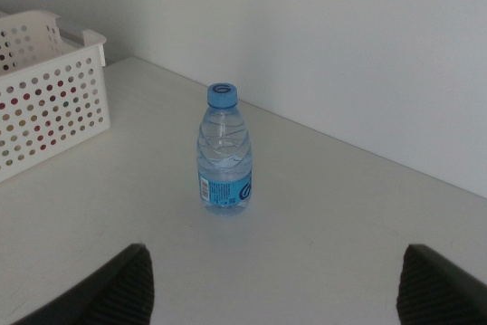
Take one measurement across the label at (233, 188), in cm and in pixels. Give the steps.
Actual span ≈ 6.0 cm
Edges: (200, 190), (251, 188)
Apparent span = sqrt((251 - 200)^2 + (190 - 188)^2) = 51 px
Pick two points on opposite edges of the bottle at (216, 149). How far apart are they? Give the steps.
Actual span ≈ 6.0 cm
Edges: (197, 149), (251, 149)
Apparent span = 251 - 197 = 54 px
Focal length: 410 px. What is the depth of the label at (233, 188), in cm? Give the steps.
Depth = focal length * actual span / apparent span = 410 * 6.0 / 51 = 48.2 cm
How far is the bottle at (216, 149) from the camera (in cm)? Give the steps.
Depth = focal length * actual span / apparent span = 410 * 6.0 / 54 = 45.6 cm
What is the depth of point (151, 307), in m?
0.12
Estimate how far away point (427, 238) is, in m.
0.49
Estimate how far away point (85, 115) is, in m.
0.59
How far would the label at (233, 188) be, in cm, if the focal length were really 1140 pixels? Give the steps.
Depth = focal length * actual span / apparent span = 1140 * 6.0 / 51 = 134.1 cm
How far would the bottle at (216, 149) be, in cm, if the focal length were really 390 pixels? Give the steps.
Depth = focal length * actual span / apparent span = 390 * 6.0 / 54 = 43.3 cm
